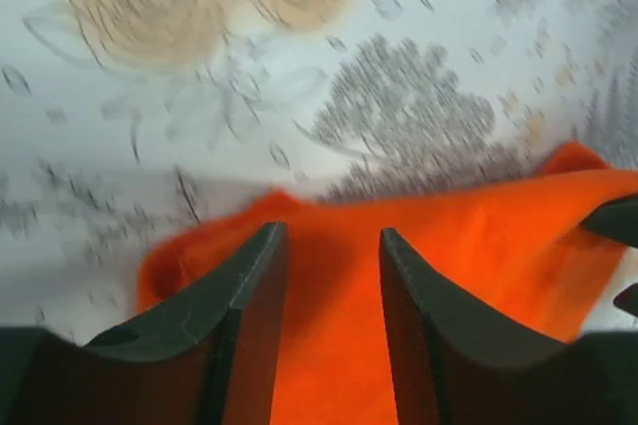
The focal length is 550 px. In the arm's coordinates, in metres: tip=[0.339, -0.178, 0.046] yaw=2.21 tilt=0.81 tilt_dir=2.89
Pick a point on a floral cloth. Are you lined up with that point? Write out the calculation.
Floral cloth: pixel (160, 27)
Spot straight below the gripper: (279, 206)
Gap right in the picture ≈ -0.030 m
Gap up in the picture ≈ 0.056 m
Picture right, in the arm's axes = (cos(yaw), sin(yaw)) = (cos(2.21), sin(2.21)) = (-0.597, 0.803)
Picture up, in the arm's axes = (-sin(yaw), cos(yaw)) = (-0.803, -0.597)
Move = gap right * picture right + gap up * picture up = -0.030 * (-0.597, 0.803) + 0.056 * (-0.803, -0.597) = (-0.027, -0.058) m
New position = tip + move = (0.339, -0.178) + (-0.027, -0.058) = (0.312, -0.236) m
Distance to move = sqrt((-0.027)^2 + (-0.058)^2) = 0.064 m
Lined up (within 0.02 m)? 0.064 >= 0.02, so no
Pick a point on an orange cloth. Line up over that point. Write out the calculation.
Orange cloth: pixel (506, 242)
Spot straight below the gripper: (279, 206)
Gap right in the picture ≈ 0.089 m
Gap up in the picture ≈ -0.033 m
Picture right, in the arm's axes = (cos(yaw), sin(yaw)) = (cos(2.21), sin(2.21)) = (-0.597, 0.803)
Picture up, in the arm's axes = (-sin(yaw), cos(yaw)) = (-0.803, -0.597)
Move = gap right * picture right + gap up * picture up = 0.089 * (-0.597, 0.803) + (-0.033) * (-0.803, -0.597) = (-0.027, 0.091) m
New position = tip + move = (0.339, -0.178) + (-0.027, 0.091) = (0.312, -0.087) m
Distance to move = sqrt((-0.027)^2 + 0.091^2) = 0.095 m
Lined up to begin with (within 0.02 m)? 0.095 >= 0.02, so no
